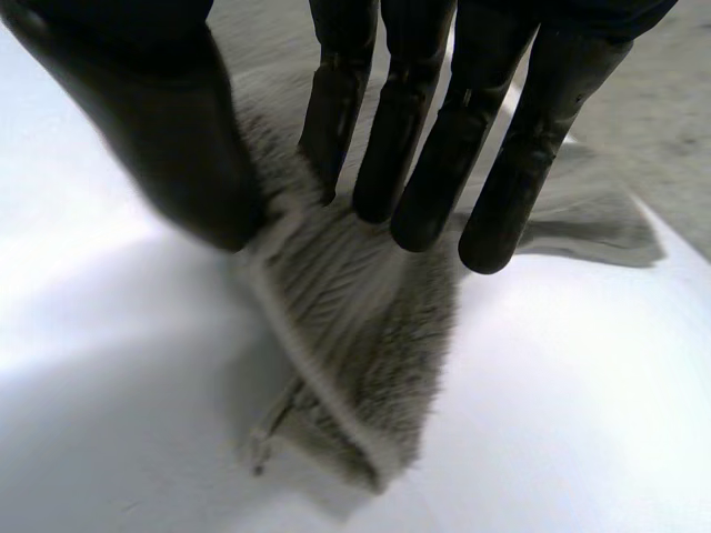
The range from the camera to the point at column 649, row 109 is 51.5 cm.
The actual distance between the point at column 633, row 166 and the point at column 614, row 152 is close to 2.8 cm.
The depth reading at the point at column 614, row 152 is 54.8 cm.
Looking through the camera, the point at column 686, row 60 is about 48.4 cm away.
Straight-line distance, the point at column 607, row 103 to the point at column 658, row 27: 9.0 cm.
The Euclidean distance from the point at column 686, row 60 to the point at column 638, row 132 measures 8.4 cm.
